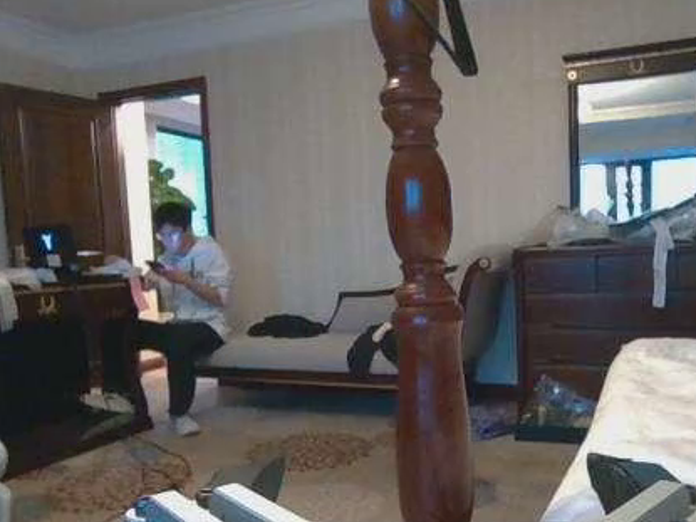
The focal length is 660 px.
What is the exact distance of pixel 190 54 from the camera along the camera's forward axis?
4655 mm

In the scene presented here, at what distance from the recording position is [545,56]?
362.4 centimetres

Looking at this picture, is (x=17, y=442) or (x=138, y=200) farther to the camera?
(x=138, y=200)

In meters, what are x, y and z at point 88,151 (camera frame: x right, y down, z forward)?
(-1.790, -0.744, 4.804)

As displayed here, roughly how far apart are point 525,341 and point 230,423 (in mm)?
1622

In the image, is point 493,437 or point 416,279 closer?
point 416,279

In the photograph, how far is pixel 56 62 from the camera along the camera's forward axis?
4.839 meters

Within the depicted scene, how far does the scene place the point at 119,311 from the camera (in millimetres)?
3400

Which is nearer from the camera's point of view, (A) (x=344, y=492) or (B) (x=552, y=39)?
(A) (x=344, y=492)

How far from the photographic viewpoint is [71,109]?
4716 mm

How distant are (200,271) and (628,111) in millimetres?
2435

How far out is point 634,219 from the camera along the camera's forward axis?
3.074 metres

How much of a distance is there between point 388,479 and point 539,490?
58.6 cm

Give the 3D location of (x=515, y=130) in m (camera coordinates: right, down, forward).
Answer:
(0.944, -0.729, 3.708)

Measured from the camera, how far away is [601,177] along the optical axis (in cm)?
348.3

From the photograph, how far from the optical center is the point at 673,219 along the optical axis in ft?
9.751

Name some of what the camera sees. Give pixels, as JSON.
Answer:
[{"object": "black clothes hanger", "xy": [445, 14]}]

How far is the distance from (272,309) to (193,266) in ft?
2.872
